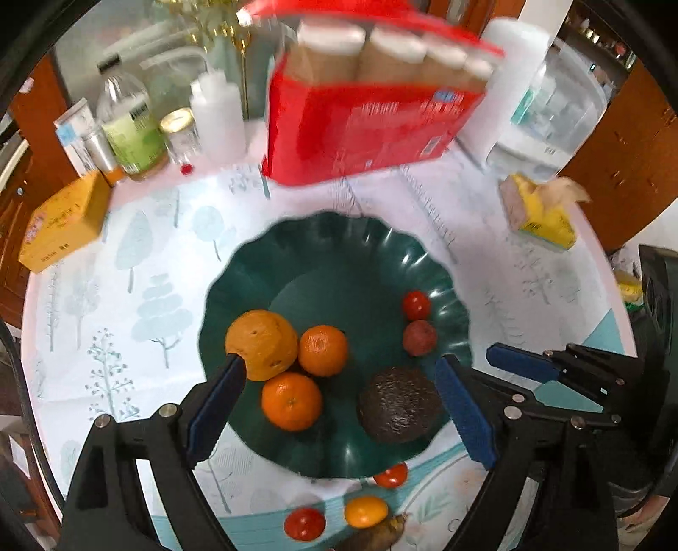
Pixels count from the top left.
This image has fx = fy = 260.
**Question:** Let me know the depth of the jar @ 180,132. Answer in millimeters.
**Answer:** About 249mm from the camera.

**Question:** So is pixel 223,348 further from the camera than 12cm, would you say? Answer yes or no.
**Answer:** yes

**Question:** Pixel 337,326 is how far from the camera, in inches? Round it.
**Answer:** 9in.

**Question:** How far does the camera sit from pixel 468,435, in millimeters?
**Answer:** Estimated at 73mm.

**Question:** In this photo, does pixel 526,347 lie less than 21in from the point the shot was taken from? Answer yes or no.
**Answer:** yes

